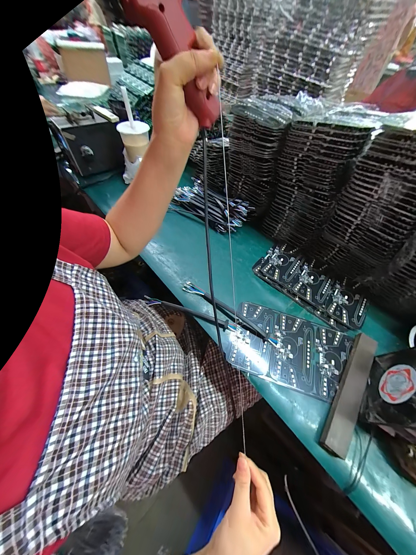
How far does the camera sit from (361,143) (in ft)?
1.057

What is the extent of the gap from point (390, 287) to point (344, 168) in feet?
0.858

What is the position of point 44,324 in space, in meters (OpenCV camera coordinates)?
(-0.166, 0.047, 0.190)

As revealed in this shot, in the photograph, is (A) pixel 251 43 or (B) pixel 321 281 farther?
(A) pixel 251 43

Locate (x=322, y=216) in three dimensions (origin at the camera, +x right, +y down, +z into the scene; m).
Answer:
(0.257, -0.137, 0.421)

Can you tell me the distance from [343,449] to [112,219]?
1.608 ft

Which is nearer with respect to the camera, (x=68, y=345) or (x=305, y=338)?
(x=68, y=345)

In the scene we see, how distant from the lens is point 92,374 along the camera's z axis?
7.88 inches

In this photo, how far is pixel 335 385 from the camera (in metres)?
0.321

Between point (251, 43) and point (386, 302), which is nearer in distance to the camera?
point (386, 302)

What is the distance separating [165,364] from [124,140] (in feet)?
1.964

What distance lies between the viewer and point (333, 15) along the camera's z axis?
1.670 ft

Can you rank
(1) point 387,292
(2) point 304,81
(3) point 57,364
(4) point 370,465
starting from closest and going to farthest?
(3) point 57,364, (4) point 370,465, (1) point 387,292, (2) point 304,81

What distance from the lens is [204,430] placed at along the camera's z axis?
0.383 meters

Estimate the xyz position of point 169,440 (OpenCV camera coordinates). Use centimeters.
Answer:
(-7.0, 29.7, 34.0)

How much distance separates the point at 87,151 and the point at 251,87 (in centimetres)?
64.8

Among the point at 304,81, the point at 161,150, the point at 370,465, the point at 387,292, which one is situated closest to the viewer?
the point at 161,150

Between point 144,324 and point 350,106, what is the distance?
67.1 centimetres

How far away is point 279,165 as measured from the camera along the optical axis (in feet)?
1.397

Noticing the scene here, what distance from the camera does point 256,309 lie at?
39.5 centimetres

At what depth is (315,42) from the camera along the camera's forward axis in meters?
0.557

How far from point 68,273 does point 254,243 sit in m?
0.415

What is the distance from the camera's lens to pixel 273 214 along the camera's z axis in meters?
0.495
